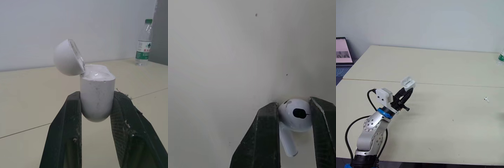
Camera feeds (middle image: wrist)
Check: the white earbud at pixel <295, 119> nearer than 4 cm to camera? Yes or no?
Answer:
No
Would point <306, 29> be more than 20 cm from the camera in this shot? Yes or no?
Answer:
No
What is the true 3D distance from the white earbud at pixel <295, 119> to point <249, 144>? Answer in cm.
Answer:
2.8
